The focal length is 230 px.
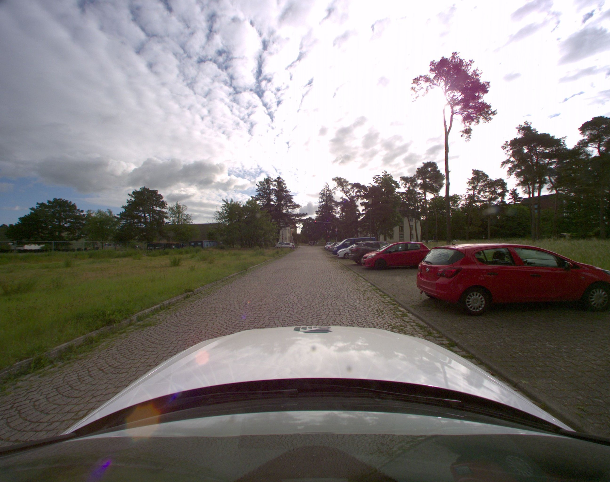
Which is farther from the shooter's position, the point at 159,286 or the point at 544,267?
the point at 159,286

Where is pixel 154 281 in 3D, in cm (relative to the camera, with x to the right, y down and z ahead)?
(-608, 163, 896)

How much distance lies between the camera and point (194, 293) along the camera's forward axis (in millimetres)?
7473

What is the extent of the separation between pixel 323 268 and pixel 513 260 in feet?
30.3

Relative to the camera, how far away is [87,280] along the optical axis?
32.8 feet

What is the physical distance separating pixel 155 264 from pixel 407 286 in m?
16.9

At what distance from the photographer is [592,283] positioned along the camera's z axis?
188 inches

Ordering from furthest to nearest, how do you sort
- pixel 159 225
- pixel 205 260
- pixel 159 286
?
pixel 159 225 > pixel 205 260 > pixel 159 286

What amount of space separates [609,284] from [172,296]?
10.4 m

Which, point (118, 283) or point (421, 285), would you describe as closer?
point (421, 285)

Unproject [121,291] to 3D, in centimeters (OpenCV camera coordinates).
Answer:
(-577, 157, 700)

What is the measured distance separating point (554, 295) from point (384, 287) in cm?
399

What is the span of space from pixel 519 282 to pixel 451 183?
25.6 m

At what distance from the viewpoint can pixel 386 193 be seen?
202 ft

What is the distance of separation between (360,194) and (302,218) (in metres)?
24.2

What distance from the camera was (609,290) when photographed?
4.82 metres

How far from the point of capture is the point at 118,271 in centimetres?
1317

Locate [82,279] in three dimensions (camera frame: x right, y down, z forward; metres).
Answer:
(-10.17, 1.76, 10.24)

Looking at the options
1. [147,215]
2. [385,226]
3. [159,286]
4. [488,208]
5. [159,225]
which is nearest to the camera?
[159,286]

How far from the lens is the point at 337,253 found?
22.1 metres

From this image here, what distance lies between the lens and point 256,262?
16.7 m

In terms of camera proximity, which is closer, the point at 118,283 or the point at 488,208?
the point at 118,283

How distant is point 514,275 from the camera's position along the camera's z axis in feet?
15.6
